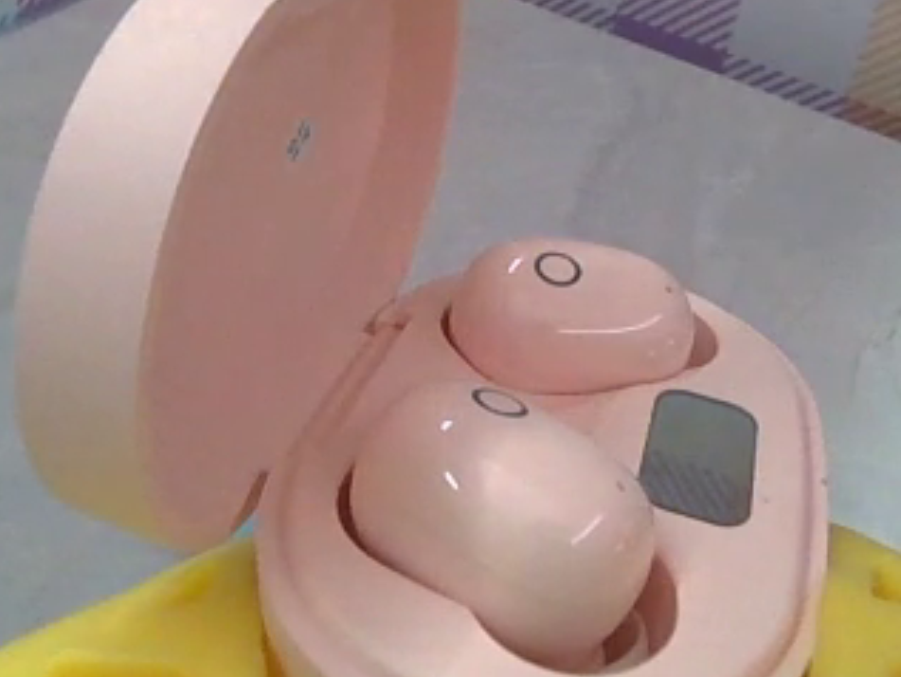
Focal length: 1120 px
(1) When the lid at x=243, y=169 is dragged toward the photo's centre, which side of it trails, left or right?
a. right
b. left
Solution: b. left
(2) If we keep only the pixel columns to the right of the pale pink earbud at x=481, y=496's center, is the lid's center kept?
a. yes
b. no
Solution: b. no
(3) After turning the picture upside down, would the pale pink earbud at x=481, y=496 end up nearer the bottom edge than the lid?
a. no
b. yes
Solution: a. no
